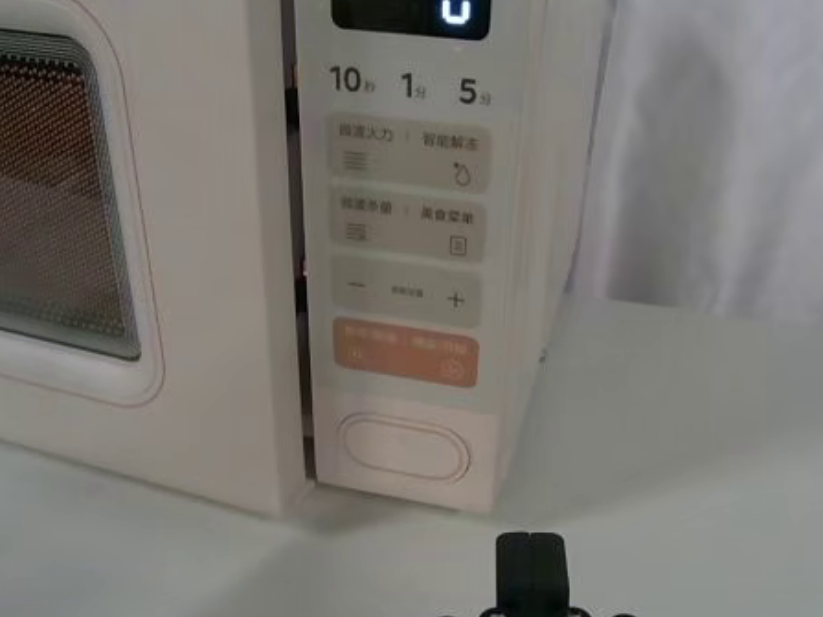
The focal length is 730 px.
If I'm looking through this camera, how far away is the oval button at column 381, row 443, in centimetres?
That's 30.7 cm.
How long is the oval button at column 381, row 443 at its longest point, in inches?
That's around 2.2 in.
